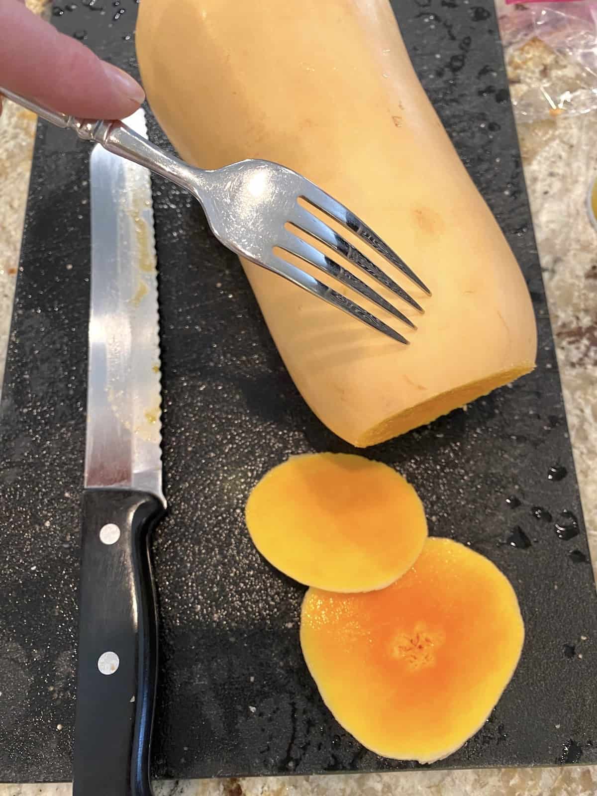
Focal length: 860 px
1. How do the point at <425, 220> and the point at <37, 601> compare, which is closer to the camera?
point at <425, 220>
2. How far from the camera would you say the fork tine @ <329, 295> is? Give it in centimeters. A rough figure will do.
26
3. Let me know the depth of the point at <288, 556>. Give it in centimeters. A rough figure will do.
30
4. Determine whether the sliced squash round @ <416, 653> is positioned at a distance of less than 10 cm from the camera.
No.
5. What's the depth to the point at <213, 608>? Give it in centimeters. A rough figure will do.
31
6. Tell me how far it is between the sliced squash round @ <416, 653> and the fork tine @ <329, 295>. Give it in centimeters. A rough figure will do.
12
